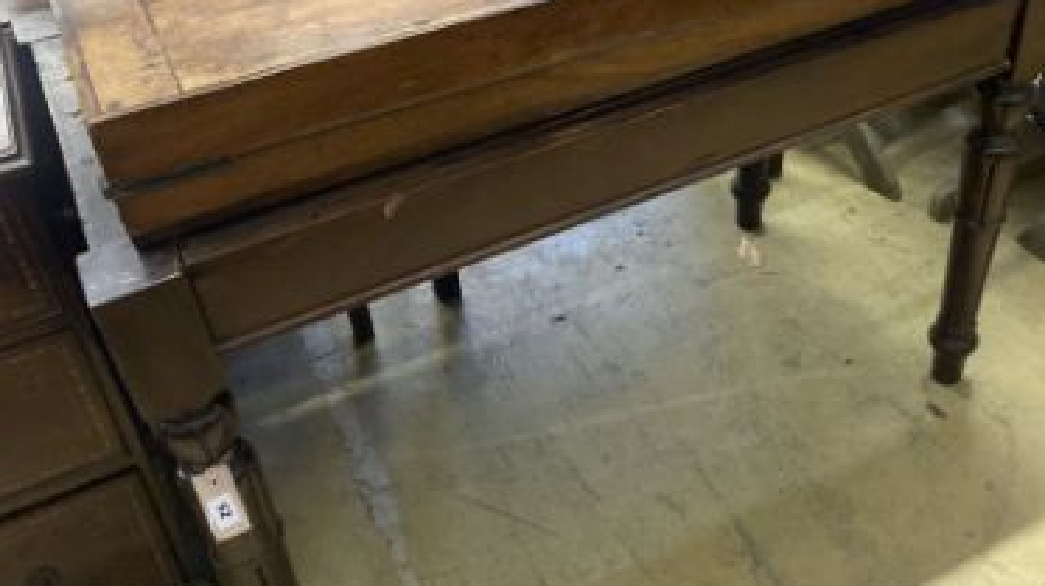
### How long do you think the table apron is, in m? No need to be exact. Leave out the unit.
1.0

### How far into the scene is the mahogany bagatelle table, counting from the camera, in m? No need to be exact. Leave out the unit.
1.6

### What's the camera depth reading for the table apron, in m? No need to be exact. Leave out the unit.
1.8

